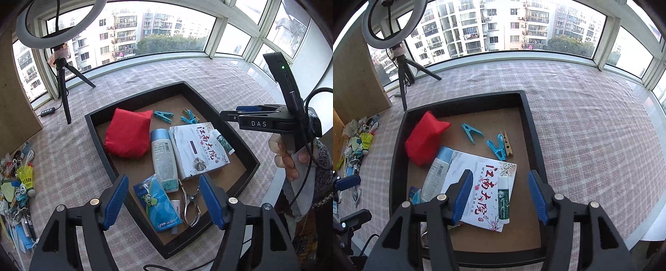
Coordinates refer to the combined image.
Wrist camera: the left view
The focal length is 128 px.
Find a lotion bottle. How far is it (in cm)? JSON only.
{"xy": [163, 159], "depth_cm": 26.0}
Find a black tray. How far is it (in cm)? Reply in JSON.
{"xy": [253, 161], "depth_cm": 28.4}
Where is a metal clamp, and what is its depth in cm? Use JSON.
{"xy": [190, 203], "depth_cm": 24.2}
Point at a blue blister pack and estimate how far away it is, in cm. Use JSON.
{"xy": [158, 205], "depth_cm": 22.2}
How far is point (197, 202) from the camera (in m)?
0.24
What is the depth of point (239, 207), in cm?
6.4
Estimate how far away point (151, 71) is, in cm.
47.0
